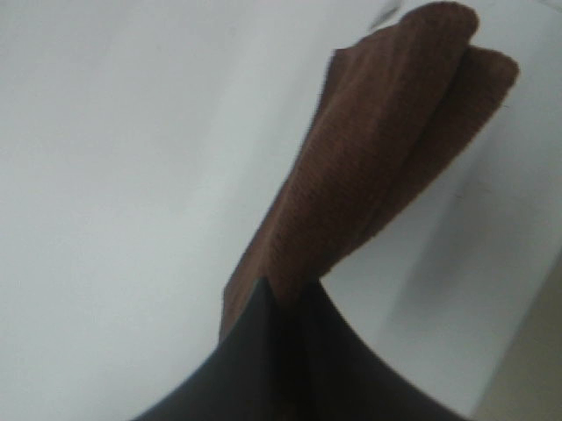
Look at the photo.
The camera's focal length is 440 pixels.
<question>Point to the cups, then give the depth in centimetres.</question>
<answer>I can't find the cups in this picture.</answer>
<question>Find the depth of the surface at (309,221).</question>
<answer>10.4 cm, roughly.</answer>
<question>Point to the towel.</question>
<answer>(386,167)</answer>
